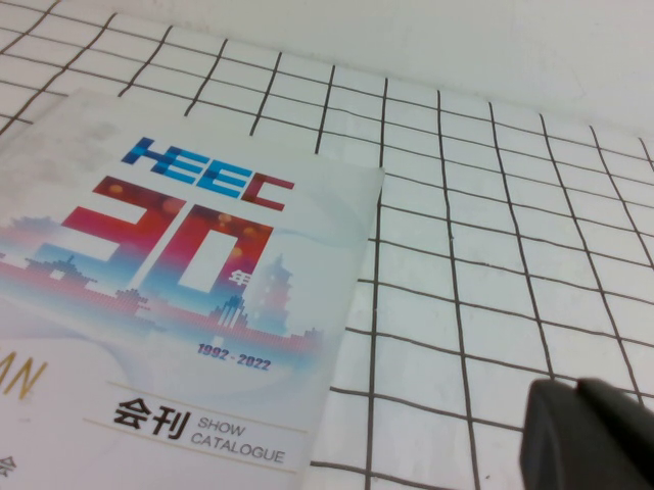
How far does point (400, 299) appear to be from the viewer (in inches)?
13.59

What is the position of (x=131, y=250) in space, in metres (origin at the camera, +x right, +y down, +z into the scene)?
(-0.096, -0.004, 0.308)

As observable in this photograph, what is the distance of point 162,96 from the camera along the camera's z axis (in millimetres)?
455

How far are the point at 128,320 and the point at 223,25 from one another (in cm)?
35.4

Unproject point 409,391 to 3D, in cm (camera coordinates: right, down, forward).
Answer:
(4.0, 6.4, 29.8)

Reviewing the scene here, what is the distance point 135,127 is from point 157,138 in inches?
0.72

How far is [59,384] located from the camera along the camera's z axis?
24.5cm

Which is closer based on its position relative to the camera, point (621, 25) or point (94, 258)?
point (94, 258)

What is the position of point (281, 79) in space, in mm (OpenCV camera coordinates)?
(-36, -149, 517)

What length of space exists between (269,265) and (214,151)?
0.352ft

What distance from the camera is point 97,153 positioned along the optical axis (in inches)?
14.27

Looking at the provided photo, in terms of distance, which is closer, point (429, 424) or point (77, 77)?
point (429, 424)

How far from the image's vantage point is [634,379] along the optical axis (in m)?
0.34

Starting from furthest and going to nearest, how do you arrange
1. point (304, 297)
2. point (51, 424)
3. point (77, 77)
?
point (77, 77), point (304, 297), point (51, 424)

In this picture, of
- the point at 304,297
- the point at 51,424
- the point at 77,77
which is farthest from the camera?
the point at 77,77

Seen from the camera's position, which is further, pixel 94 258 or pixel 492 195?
pixel 492 195

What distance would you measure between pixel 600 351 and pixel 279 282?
7.29 inches

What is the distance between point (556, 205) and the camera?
0.46 m

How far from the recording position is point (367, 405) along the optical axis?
28.6 centimetres

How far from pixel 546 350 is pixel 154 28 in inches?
16.23

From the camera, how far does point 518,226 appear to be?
0.43 m

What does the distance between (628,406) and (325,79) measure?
0.47 meters

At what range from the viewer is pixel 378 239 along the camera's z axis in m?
0.38
